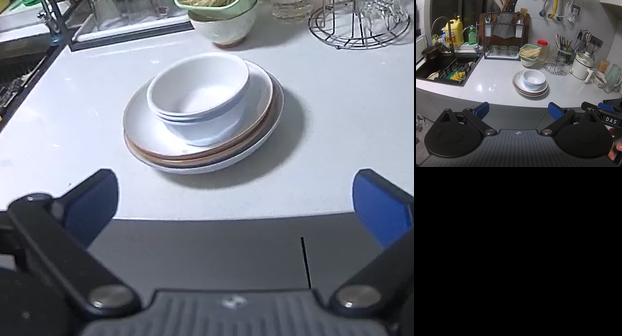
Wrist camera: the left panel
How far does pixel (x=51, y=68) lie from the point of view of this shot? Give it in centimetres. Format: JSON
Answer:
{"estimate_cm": 78.4}
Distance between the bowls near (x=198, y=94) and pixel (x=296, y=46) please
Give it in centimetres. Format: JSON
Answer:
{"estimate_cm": 18.9}
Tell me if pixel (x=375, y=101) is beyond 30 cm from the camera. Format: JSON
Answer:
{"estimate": true}
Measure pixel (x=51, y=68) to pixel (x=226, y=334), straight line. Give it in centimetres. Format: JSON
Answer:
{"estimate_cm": 82.1}
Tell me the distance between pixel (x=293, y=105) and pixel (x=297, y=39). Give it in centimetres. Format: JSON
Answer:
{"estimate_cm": 16.5}
